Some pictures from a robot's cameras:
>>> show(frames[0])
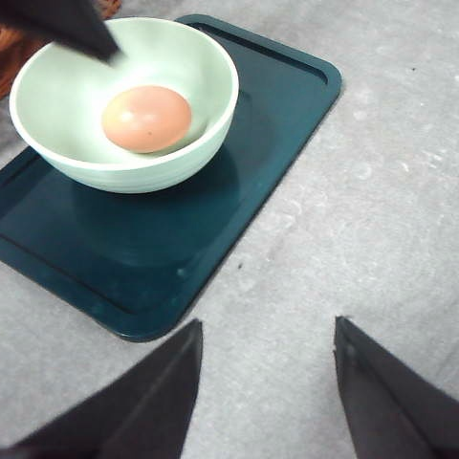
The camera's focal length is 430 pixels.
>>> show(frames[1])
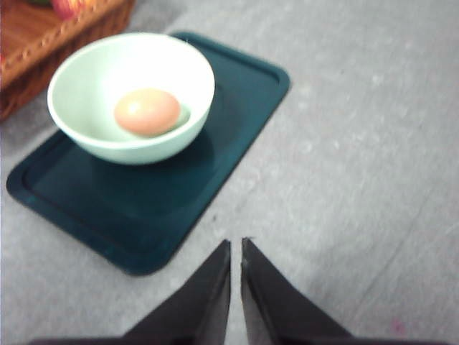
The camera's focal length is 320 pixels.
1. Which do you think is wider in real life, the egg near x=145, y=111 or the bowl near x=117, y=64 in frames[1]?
The bowl
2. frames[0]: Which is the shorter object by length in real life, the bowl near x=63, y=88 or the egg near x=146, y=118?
The egg
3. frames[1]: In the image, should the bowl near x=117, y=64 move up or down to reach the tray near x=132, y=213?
Down
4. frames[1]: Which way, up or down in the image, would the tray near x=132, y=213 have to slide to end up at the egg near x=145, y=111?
Up
